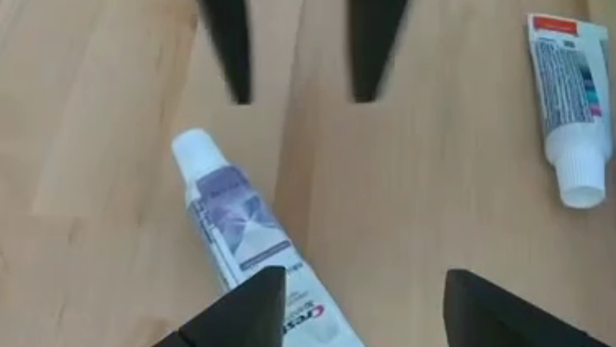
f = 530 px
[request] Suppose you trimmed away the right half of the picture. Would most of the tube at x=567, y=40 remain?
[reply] no
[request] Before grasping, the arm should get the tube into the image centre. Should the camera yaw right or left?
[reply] right
